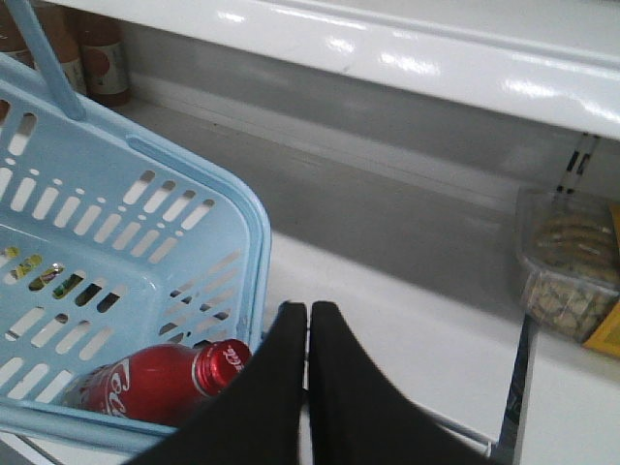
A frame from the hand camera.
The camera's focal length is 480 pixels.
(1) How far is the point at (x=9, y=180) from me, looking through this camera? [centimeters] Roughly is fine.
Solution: 36 cm.
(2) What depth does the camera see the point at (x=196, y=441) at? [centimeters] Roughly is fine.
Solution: 6 cm.
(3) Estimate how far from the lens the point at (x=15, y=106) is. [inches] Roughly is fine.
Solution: 13 in.
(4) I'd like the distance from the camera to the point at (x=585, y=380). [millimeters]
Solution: 437 mm.
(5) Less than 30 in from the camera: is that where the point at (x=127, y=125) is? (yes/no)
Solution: Yes.
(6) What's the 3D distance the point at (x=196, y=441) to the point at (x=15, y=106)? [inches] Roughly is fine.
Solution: 13 in.
